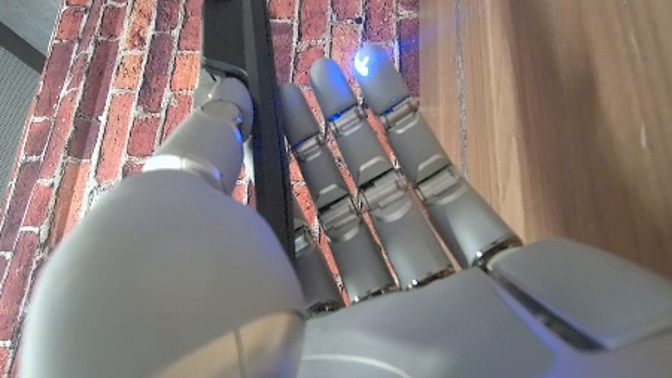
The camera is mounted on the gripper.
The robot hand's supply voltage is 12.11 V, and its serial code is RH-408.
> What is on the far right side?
It is a brown surface with a wood-grain look.
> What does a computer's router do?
Directs data between networks.
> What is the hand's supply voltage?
12.11 V
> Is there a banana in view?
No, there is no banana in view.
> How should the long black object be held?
Firmly but gently, without bending it.
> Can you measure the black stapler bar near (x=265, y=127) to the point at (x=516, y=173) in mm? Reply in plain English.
About 159 mm, straight-line.
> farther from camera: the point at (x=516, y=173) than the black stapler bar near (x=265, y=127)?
yes
